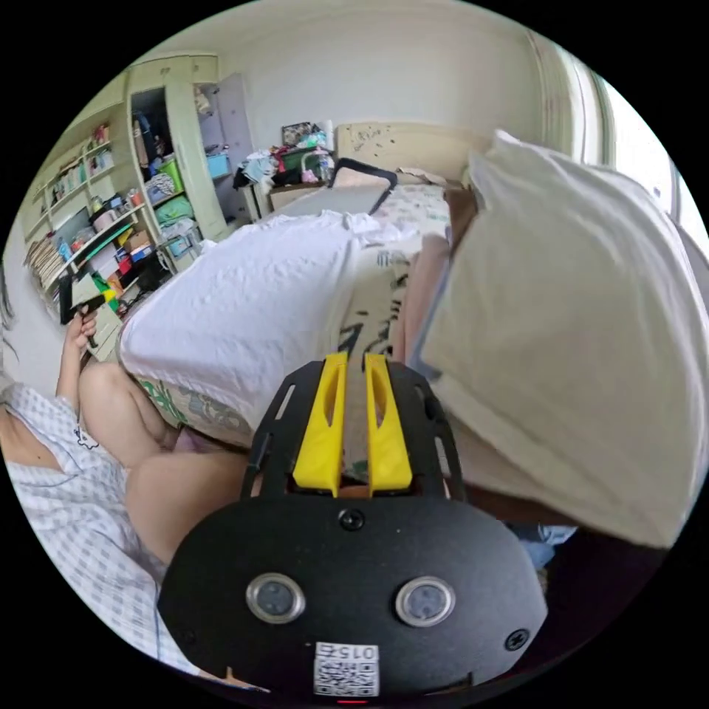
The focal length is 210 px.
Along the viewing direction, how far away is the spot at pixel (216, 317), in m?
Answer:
Roughly 0.343 m
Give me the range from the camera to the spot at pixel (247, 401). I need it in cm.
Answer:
Roughly 27.1 cm
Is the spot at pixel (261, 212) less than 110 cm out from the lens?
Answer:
No
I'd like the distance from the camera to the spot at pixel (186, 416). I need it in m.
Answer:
Roughly 0.297 m
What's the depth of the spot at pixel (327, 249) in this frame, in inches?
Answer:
Roughly 18.1 in
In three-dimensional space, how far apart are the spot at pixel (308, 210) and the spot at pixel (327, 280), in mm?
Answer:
Roughly 656 mm
